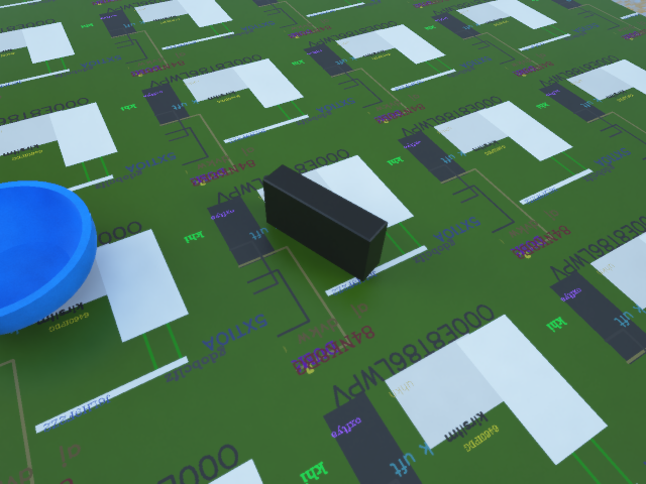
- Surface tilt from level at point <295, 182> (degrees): 0
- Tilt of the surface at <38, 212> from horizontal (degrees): 60
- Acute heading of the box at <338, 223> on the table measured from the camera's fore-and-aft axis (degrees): 55
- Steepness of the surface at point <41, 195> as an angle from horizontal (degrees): 85
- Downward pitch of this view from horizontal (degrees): 51
